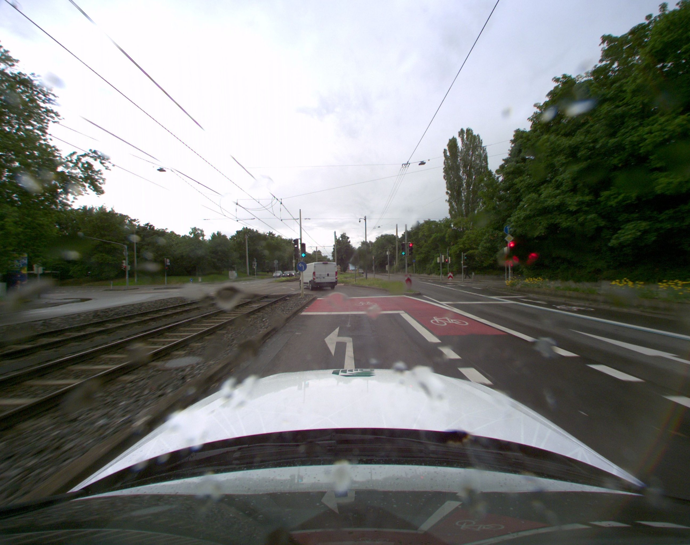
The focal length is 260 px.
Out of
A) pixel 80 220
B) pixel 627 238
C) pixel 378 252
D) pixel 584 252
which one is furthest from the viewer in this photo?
pixel 378 252

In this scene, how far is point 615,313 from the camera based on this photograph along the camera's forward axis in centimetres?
854

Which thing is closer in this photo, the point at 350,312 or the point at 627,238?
the point at 350,312

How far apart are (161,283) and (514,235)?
51.3 meters

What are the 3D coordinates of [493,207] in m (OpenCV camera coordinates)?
(10.19, -4.40, 18.25)

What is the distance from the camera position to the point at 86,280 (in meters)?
46.2

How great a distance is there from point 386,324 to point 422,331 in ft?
3.93

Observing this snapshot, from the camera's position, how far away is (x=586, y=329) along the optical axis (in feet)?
20.8

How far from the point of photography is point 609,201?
11487mm

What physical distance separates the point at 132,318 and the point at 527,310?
1514 cm

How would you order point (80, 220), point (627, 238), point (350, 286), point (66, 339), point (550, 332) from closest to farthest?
point (550, 332) < point (66, 339) < point (627, 238) < point (350, 286) < point (80, 220)

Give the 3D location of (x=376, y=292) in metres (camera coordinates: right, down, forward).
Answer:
(1.79, 1.41, 17.13)

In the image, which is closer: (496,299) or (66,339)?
(66,339)

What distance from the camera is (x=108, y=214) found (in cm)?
4711

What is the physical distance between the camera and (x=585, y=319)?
7.59 metres

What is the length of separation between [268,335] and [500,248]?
18341 mm

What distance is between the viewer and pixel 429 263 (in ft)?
141

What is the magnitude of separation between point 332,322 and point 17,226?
20014 millimetres

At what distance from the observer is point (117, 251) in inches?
1831

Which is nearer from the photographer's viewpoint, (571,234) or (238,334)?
(238,334)

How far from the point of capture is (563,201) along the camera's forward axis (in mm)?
12462

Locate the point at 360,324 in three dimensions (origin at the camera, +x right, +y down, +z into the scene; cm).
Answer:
(31, 148, 722)

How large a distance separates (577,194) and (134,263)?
64.3 meters
